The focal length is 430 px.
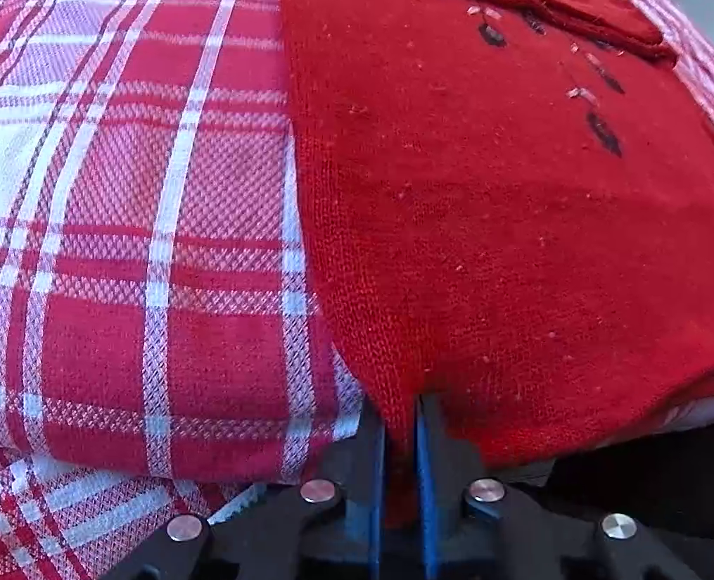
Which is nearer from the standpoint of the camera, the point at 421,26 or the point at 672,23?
the point at 421,26

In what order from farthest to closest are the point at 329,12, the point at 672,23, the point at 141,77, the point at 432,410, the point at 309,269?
the point at 672,23
the point at 329,12
the point at 141,77
the point at 309,269
the point at 432,410

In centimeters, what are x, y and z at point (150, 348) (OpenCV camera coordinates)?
(-5.9, 1.6, 11.3)

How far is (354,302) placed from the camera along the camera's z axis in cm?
12.2

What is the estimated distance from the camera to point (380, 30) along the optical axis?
0.188 meters

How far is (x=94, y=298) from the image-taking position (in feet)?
0.371

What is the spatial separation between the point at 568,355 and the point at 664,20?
0.759 meters

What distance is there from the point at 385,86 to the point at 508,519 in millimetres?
161

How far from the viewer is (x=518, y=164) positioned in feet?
0.542

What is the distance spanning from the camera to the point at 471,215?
147mm

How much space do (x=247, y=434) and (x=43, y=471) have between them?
7.4 centimetres

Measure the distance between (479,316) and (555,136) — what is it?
112 millimetres

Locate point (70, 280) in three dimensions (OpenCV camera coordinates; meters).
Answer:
(-0.089, -0.003, 0.113)

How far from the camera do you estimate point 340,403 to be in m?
0.119

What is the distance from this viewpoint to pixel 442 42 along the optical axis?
0.197 m

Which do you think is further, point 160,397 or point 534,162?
point 534,162

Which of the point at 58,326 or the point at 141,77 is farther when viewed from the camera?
the point at 141,77

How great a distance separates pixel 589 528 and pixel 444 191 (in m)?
0.117

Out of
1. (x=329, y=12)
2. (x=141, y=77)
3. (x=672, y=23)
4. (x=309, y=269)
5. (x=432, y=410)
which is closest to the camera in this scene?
(x=432, y=410)

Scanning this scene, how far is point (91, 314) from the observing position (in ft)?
0.365

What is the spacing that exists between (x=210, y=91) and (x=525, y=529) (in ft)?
0.574

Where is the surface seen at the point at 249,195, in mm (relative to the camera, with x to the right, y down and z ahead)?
(-36, -31, 138)

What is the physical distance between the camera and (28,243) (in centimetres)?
11.2
